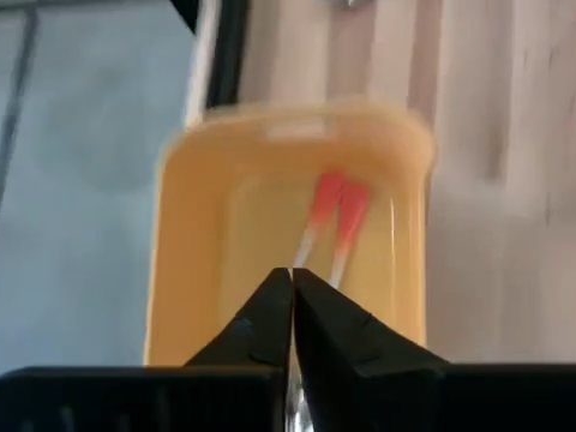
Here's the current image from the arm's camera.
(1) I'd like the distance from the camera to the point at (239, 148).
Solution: 24.7 cm
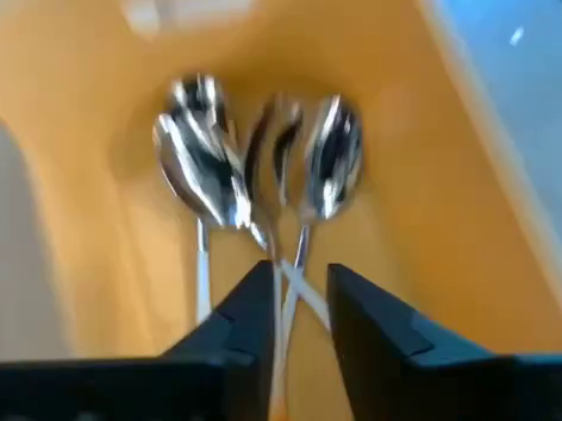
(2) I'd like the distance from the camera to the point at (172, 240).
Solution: 16.8 cm
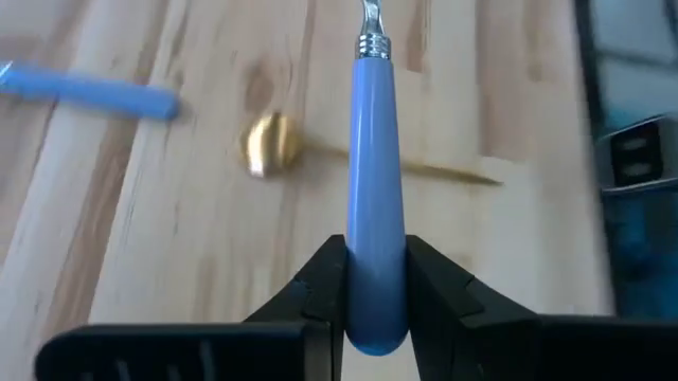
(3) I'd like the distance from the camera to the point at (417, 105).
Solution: 24.0 cm
